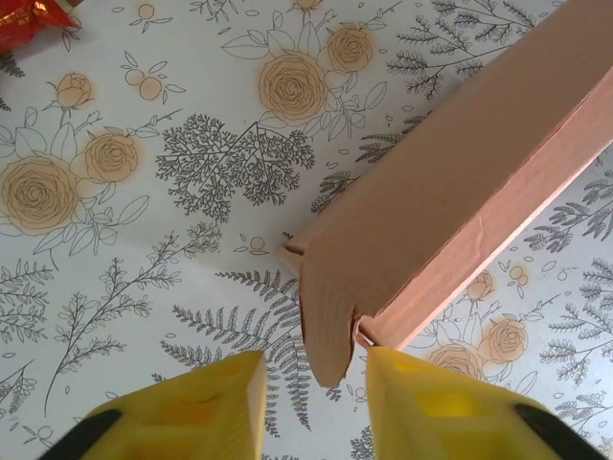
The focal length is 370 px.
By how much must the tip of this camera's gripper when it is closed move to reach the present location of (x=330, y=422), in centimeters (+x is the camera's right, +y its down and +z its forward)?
(1.0, 7.5, 11.9)

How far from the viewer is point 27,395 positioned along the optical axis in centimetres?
19.0

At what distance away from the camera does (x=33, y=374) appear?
0.19m

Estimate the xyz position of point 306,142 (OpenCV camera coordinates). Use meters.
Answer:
(-0.002, -0.050, 0.213)

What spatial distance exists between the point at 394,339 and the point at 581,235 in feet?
0.64

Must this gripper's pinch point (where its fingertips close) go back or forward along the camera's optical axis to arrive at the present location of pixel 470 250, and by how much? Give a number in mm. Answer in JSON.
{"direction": "forward", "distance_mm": 22}

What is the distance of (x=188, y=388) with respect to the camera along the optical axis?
7.2cm

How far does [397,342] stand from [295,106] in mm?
147

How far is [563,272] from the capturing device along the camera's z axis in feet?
0.77

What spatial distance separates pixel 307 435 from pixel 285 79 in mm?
203

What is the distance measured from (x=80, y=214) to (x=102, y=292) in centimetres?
4.3

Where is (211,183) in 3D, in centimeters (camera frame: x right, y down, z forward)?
(-5.4, -2.6, 20.5)

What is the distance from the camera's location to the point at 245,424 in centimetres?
7.1

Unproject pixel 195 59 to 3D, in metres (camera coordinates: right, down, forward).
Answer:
(-0.063, -0.095, 0.205)

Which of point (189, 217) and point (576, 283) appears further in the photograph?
point (576, 283)

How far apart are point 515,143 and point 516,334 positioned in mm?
161

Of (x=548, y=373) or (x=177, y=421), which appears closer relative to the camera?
(x=177, y=421)

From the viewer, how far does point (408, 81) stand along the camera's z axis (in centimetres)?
22.3

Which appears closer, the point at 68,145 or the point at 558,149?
the point at 558,149

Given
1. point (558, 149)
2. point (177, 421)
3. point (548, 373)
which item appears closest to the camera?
point (177, 421)

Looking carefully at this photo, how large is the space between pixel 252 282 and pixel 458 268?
0.398 feet

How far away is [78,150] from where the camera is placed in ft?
0.64

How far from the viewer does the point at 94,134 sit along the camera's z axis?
7.77 inches

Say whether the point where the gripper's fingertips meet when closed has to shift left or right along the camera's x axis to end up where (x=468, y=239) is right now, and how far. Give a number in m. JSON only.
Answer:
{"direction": "right", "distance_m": 0.047}

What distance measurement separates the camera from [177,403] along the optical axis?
2.82 inches

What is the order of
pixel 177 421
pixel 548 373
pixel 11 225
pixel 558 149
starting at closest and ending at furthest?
pixel 177 421, pixel 558 149, pixel 11 225, pixel 548 373

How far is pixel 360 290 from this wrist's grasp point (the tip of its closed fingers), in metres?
0.02
